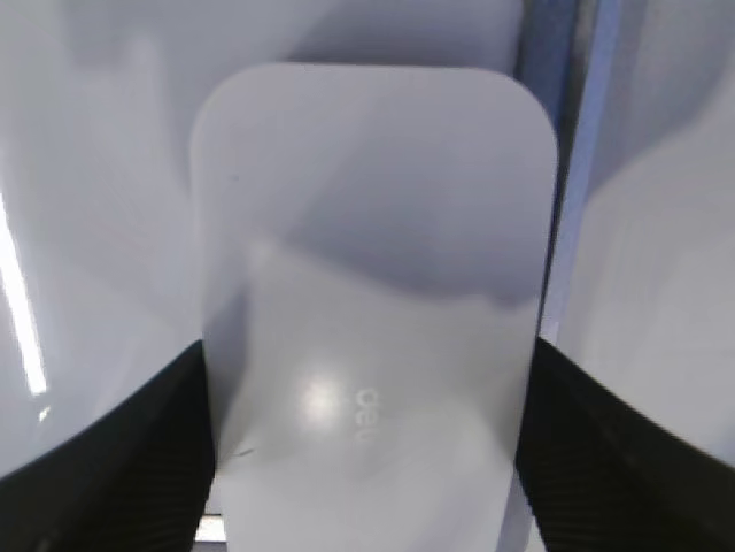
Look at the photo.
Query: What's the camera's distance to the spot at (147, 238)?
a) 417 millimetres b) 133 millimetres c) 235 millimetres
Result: b) 133 millimetres
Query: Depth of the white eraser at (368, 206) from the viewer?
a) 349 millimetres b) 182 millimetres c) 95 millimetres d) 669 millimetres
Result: c) 95 millimetres
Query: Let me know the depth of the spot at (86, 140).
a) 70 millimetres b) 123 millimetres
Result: b) 123 millimetres
